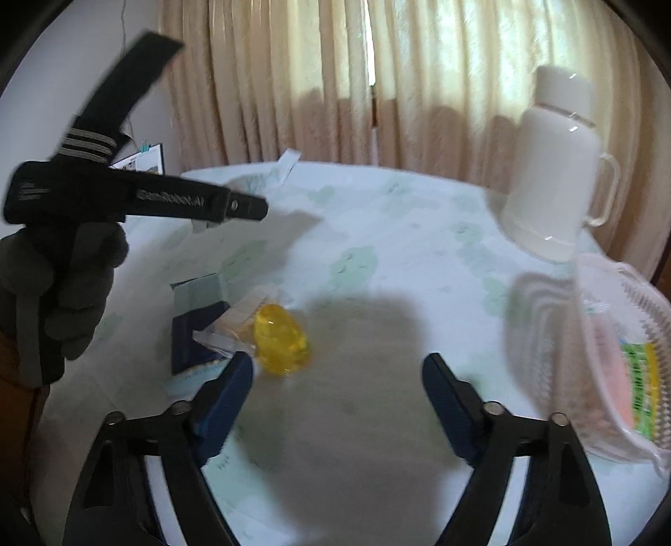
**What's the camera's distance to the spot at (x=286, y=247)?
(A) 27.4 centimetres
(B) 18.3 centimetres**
(A)

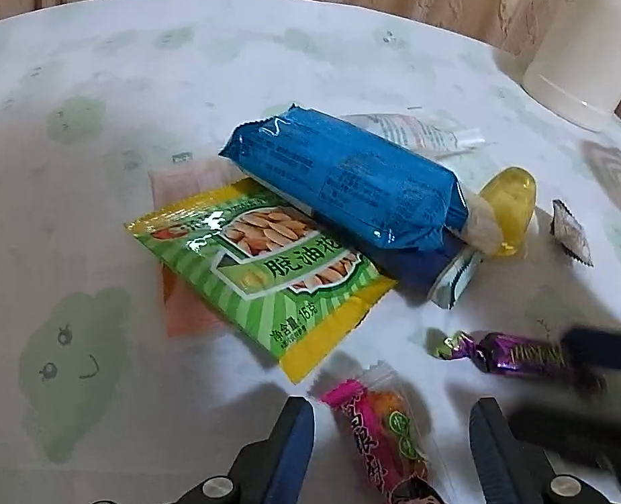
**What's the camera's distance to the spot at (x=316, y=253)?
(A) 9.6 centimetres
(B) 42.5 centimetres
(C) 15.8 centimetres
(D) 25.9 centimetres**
(C)

